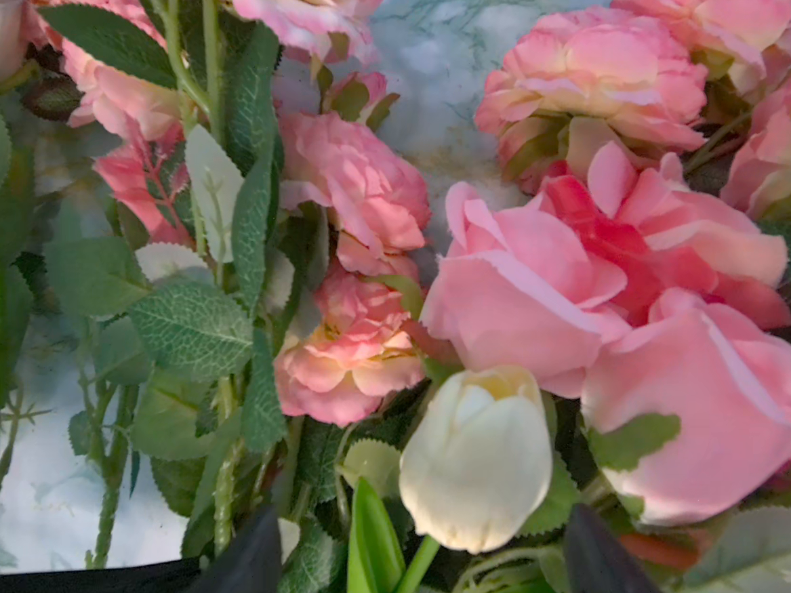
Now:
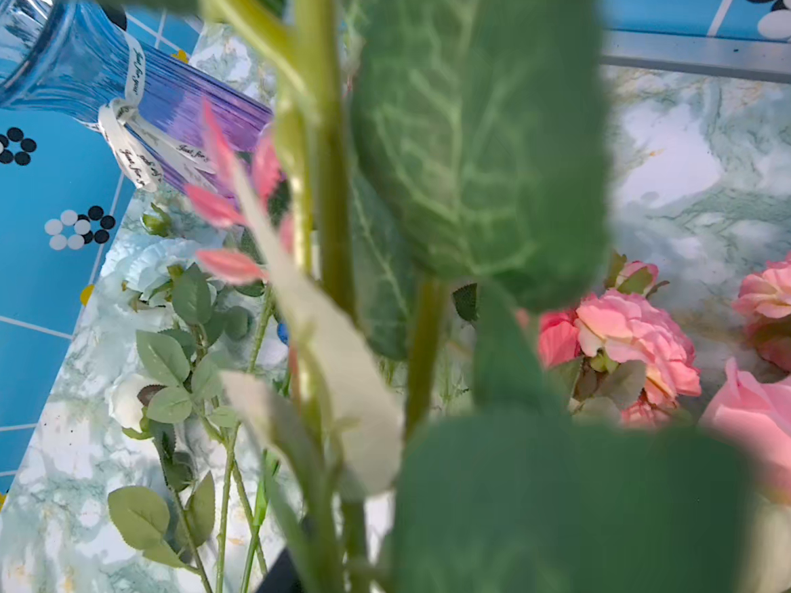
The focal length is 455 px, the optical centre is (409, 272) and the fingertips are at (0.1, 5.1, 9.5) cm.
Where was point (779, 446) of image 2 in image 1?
[514, 300]
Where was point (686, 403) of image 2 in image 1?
[410, 264]
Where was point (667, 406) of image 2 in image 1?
[379, 271]
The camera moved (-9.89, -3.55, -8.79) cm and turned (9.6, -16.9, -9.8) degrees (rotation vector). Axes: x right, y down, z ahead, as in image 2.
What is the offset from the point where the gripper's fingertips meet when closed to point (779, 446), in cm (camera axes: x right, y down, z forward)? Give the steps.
In image 1: (514, 300)
Lens distortion: small
With the camera's turn undone = (514, 300) rotated by (-9.6, 16.9, 9.8) degrees = (661, 420)
Parallax in x = 661 - 779 = -118 px
Pixels from centre = 661 - 409 = 252 px
Depth = (focal length * move right - pixels from centre * move ahead) / parallax = (455 * (-9.89) - 252 * (-8.79)) / (-118) = (-4499.95 - (-2215.08)) / (-118) = -2284.87 / (-118) = 19.4 cm
Right of the camera: about 15.8 cm
Down from the camera: about 6.9 cm
From the fingertips = (right, down, depth) - fingertips = (15.8, 6.9, 19.4) - (0.1, 5.1, 9.5) = (15.7, 1.8, 9.9) cm
Between the fingers? no
